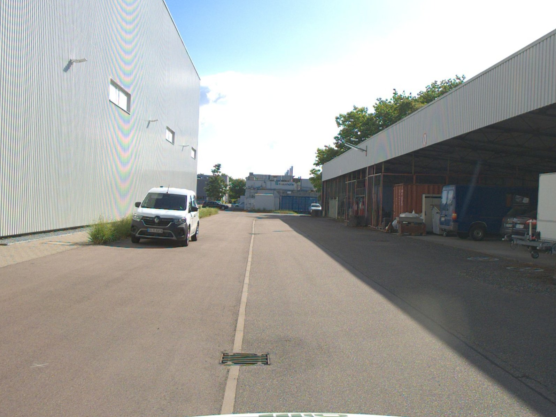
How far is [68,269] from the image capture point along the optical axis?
11290mm

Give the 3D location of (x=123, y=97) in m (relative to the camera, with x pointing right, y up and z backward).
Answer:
(-8.03, 5.53, -29.21)

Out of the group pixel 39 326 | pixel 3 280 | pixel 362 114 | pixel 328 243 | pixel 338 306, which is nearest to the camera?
pixel 39 326

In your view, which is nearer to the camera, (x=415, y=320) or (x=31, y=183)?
(x=415, y=320)

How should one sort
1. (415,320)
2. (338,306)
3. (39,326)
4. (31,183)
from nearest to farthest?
(39,326) < (415,320) < (338,306) < (31,183)

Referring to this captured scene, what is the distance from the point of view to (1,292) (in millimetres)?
8341

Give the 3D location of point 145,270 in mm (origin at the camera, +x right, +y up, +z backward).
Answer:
(-2819, -1244, -11919)

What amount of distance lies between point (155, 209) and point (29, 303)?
10312mm

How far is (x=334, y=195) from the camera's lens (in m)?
56.6

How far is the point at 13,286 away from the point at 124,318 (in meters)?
2.75

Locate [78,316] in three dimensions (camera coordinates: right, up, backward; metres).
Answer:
(-2.53, -1.31, -7.13)

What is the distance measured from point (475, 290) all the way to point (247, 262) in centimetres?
620

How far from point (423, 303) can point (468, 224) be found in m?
16.5

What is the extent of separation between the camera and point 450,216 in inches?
965

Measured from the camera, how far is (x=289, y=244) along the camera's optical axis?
68.5 ft

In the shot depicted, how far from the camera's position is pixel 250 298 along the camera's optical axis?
9.28m

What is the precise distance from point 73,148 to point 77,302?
14.3 metres

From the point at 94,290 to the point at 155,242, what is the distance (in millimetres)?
9856

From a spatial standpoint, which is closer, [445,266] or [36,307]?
[36,307]

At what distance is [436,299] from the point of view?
29.3ft

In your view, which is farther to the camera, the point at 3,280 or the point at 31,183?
the point at 31,183

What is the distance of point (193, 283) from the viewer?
10597mm

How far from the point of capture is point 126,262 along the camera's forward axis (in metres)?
13.1
